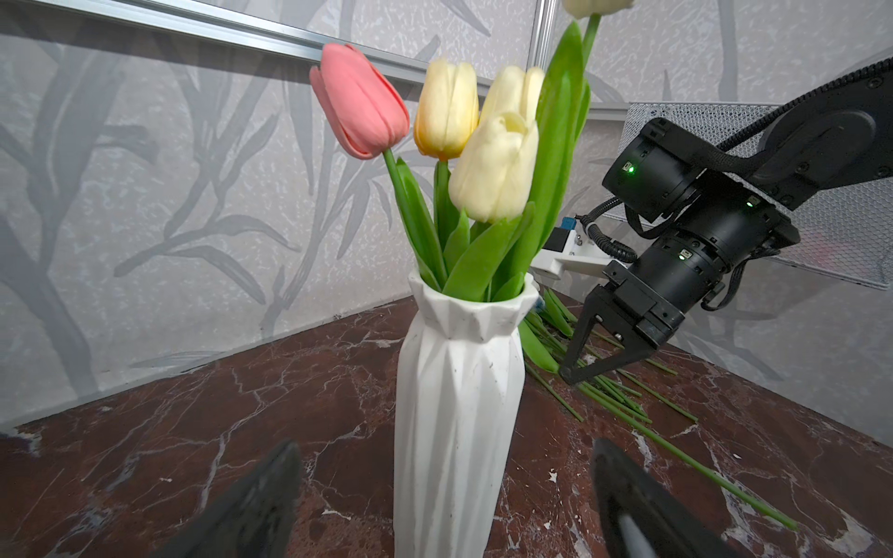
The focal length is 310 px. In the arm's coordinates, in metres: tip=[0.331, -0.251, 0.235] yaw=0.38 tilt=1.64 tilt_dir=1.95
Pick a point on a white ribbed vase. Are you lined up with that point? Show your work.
White ribbed vase: at (460, 367)
Spot straight below the gripper: below the image
Offset right in the image ≈ 0.011 m
Offset up in the image ≈ 0.061 m
Image right, in the arm's axes = (cos(yaw), sin(yaw)) = (cos(0.38), sin(0.38)) = (0.929, 0.371)
Image up, in the arm's axes = (-sin(yaw), cos(yaw)) = (-0.371, 0.929)
Move = offset right × image right + offset up × image up = 0.011 × (0.929, 0.371) + 0.061 × (-0.371, 0.929) = (-0.012, 0.061) m
Target = tip + move = (0.331, -0.251) + (-0.012, 0.061) = (0.319, -0.190) m
Distance to move = √((-0.012)² + 0.061²) = 0.062 m
Lined up (within 0.02 m)? 0.062 ≥ 0.02, so no
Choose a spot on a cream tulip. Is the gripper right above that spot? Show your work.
Cream tulip: at (491, 179)
Spot straight below the gripper: below the image
Offset right in the image ≈ 0.015 m
Offset up in the image ≈ 0.062 m
Image right, in the arm's axes = (cos(yaw), sin(yaw)) = (cos(0.38), sin(0.38)) = (0.929, 0.371)
Image up, in the arm's axes = (-sin(yaw), cos(yaw)) = (-0.371, 0.929)
Move = offset right × image right + offset up × image up = 0.015 × (0.929, 0.371) + 0.062 × (-0.371, 0.929) = (-0.009, 0.063) m
Target = tip + move = (0.331, -0.251) + (-0.009, 0.063) = (0.322, -0.188) m
Distance to move = √((-0.009)² + 0.063²) = 0.064 m
Lined up (within 0.02 m)? 0.064 ≥ 0.02, so no
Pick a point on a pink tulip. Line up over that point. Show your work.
Pink tulip: at (364, 107)
Spot straight below the gripper: below the image
Offset right in the image ≈ -0.040 m
Offset up in the image ≈ 0.083 m
Image right, in the arm's axes = (cos(yaw), sin(yaw)) = (cos(0.38), sin(0.38)) = (0.929, 0.371)
Image up, in the arm's axes = (-sin(yaw), cos(yaw)) = (-0.371, 0.929)
Move = offset right × image right + offset up × image up = -0.040 × (0.929, 0.371) + 0.083 × (-0.371, 0.929) = (-0.068, 0.062) m
Target = tip + move = (0.331, -0.251) + (-0.068, 0.062) = (0.263, -0.189) m
Distance to move = √((-0.068)² + 0.062²) = 0.092 m
Lined up before the move (within 0.02 m)? 0.092 ≥ 0.02, so no
